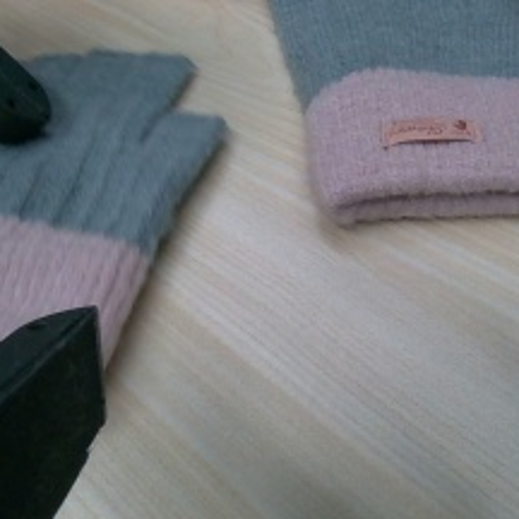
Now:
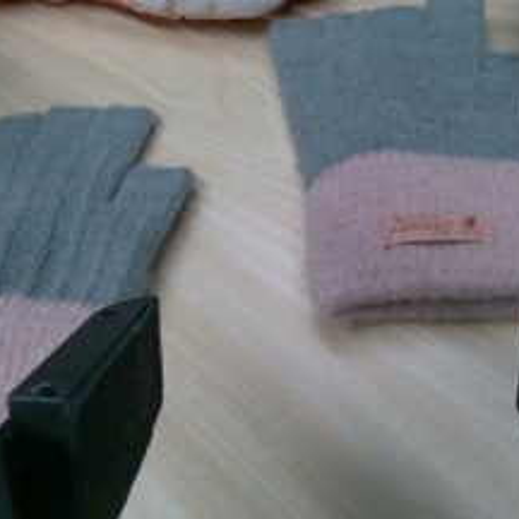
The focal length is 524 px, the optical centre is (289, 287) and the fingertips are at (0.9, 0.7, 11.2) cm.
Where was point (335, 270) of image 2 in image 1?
[337, 169]
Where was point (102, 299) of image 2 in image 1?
[123, 233]
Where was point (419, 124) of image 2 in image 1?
[411, 47]
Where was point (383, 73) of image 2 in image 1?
[374, 4]
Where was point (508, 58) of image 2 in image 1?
out of view
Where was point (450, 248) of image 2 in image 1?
[444, 147]
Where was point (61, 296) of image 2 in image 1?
[83, 227]
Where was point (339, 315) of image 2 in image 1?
[342, 212]
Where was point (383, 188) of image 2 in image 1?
[380, 98]
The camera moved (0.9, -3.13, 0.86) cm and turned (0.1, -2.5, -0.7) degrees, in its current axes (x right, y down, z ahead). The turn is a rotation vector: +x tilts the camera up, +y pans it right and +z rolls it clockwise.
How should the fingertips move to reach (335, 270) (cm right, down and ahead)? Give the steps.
In image 1: (337, 169)
Lens distortion: small
Corrected for the turn = (337, 169) rotated by (-0.1, 2.5, 0.7) degrees = (362, 170)
Disparity in y = 170 − 270 = -100 px
Pixels from centre = 170 − 287 = -117 px
Depth = (focal length × move down − pixels from centre × move ahead) / disparity = (524 × (-3.13) − (-117) × 0.86) / (-100) = (-1640.12 − (-100.62)) / (-100) = -1539.5 / (-100) = 15.4 cm
Right of the camera = (x − centre x) × depth / focal length = (335 − 289) × 15.4 / 524 = 1.4 cm
Down from the camera = (y − centre y) × depth / focal length = (270 − 287) × 15.4 / 524 = -0.5 cm
Offset = (right, down, depth) − fingertips = (1.4, -0.5, 15.4) − (0.9, 0.7, 11.2) = (0.5, -1.2, 4.2) cm
If I closed now, would that point be between the fingertips? no
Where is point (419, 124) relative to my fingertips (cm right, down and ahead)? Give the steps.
In image 1: (411, 47)
Lens distortion: small
Corrected for the turn = (411, 47) rotated by (-0.1, 2.5, 0.7) degrees = (438, 47)
Disparity in y = 47 − 124 = -77 px
Pixels from centre = 47 − 287 = -240 px
Depth = (focal length × move down − pixels from centre × move ahead) / disparity = (524 × (-3.13) − (-240) × 0.86) / (-77) = (-1640.12 − (-206.4)) / (-77) = -1433.72 / (-77) = 18.6 cm
Right of the camera = (x − centre x) × depth / focal length = (419 − 289) × 18.6 / 524 = 4.6 cm
Down from the camera = (y − centre y) × depth / focal length = (124 − 287) × 18.6 / 524 = -5.8 cm
Offset = (right, down, depth) − fingertips = (4.6, -5.8, 18.6) − (0.9, 0.7, 11.2) = (3.7, -6.5, 7.4) cm
If I closed now, would that point be between the fingertips? no
